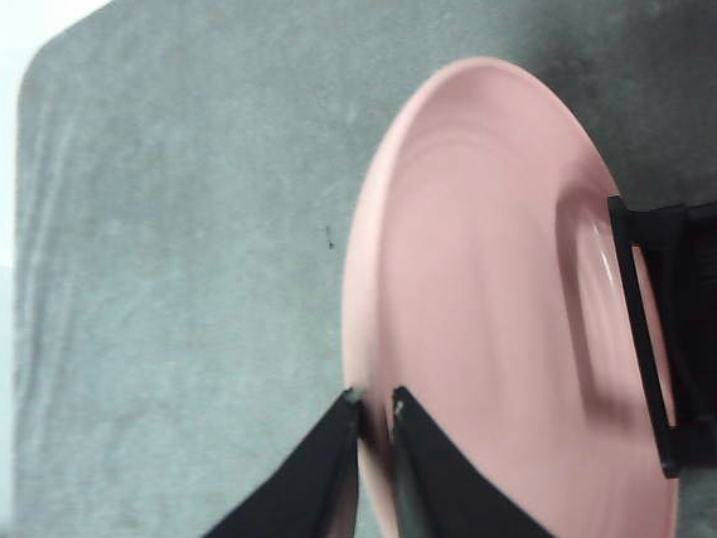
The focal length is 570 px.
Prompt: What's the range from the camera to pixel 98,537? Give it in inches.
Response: 17.9 in from the camera.

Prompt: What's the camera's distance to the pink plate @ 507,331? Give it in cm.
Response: Estimated at 22.4 cm.

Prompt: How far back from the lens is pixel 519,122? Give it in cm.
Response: About 23.4 cm.

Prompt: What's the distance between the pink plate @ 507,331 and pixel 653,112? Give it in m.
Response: Estimated: 0.156 m.

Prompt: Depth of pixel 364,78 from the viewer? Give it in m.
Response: About 0.391 m from the camera.

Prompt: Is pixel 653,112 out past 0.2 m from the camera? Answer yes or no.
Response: yes

